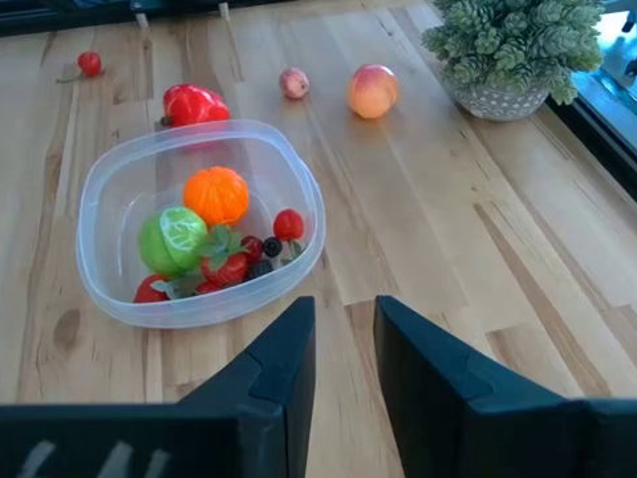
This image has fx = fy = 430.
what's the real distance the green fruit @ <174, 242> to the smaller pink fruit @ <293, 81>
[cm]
roughly 24.4 cm
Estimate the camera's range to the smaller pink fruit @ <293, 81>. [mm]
I'd estimate 454 mm.
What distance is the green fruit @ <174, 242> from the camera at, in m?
The green fruit @ <174, 242> sits about 0.291 m away.
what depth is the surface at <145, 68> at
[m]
It's about 0.504 m away.
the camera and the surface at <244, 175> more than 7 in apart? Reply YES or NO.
YES
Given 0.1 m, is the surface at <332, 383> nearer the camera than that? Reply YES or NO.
NO
